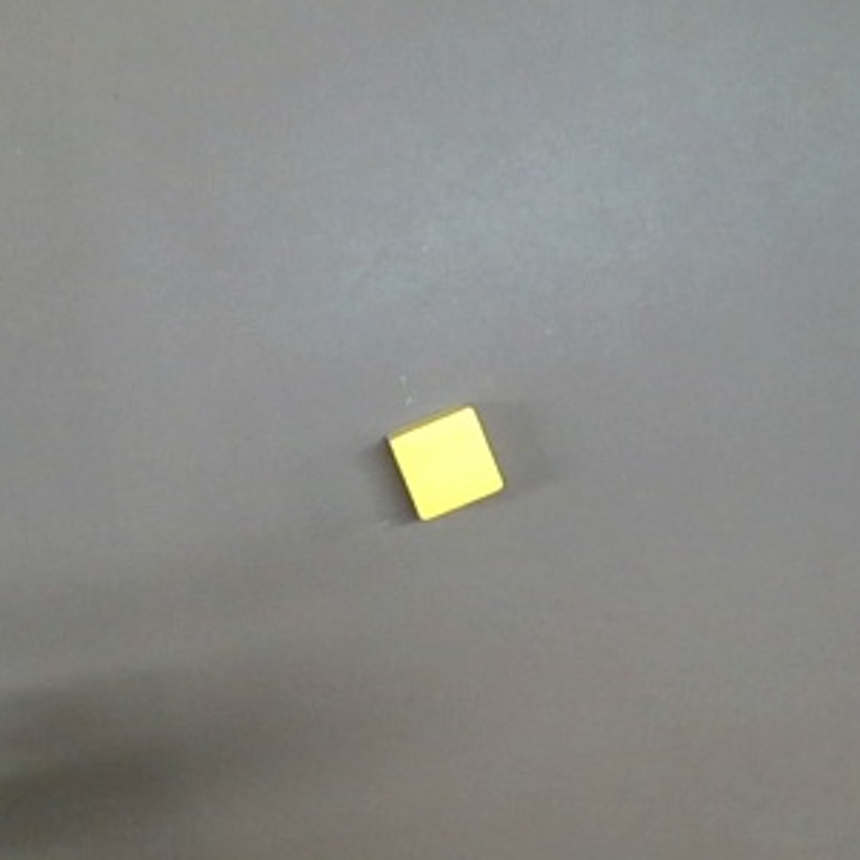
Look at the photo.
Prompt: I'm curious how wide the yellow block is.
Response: 0.052 m

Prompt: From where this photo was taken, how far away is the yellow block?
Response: 0.656 m

